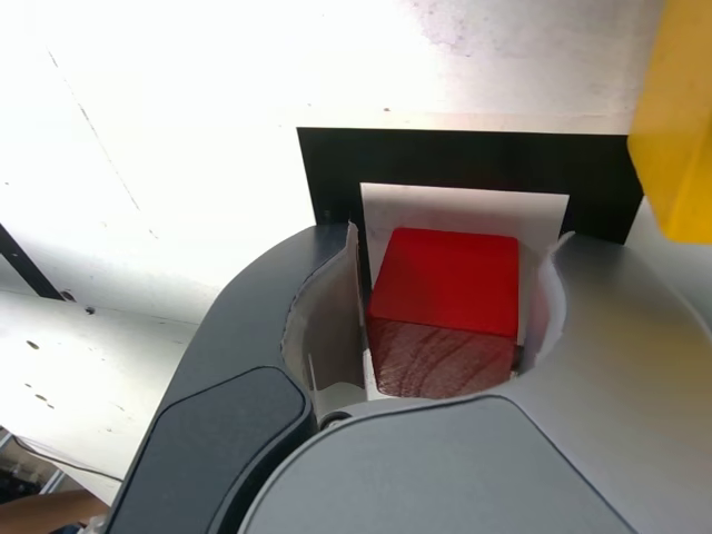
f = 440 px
(1) Distance from camera: which is greater, point (x=236, y=437) or point (x=183, y=39)? Format: JSON
Solution: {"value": "point (x=183, y=39)"}
(2) Distance from camera: which is greater, point (x=401, y=171) or point (x=211, y=319)? Format: JSON
Solution: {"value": "point (x=401, y=171)"}
(3) Distance from camera: which is greater, point (x=456, y=219) or point (x=521, y=21)? Format: JSON
Solution: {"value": "point (x=456, y=219)"}
(4) What is the distance between the camera and point (x=178, y=482)? Measure in centimetres. Format: JSON
Solution: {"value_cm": 6.2}
